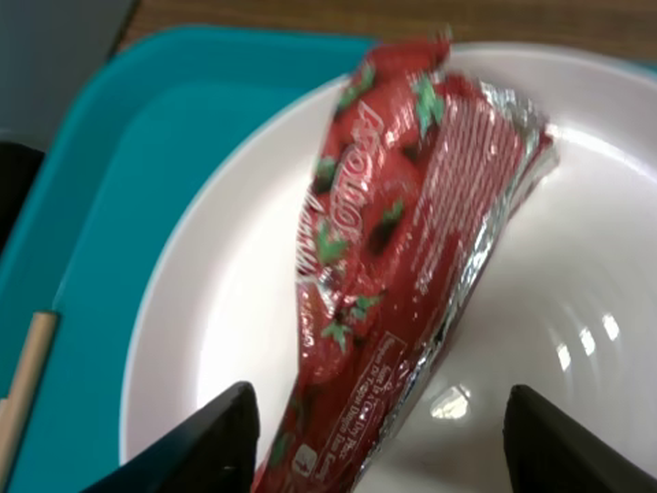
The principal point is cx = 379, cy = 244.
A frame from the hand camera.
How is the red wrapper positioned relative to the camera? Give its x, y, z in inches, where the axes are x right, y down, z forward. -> (0.5, -1.0, 4.3)
